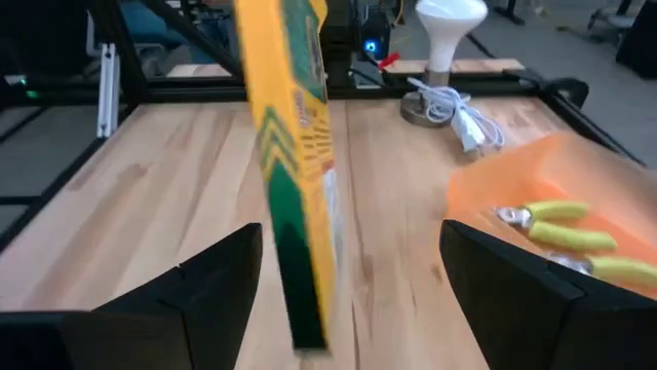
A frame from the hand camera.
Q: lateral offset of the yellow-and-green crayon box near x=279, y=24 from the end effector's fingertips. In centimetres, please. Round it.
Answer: left: 2
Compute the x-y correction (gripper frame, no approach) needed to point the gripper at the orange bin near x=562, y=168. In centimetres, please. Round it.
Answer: right: 27, down: 7
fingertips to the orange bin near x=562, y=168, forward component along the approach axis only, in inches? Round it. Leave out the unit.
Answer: 11
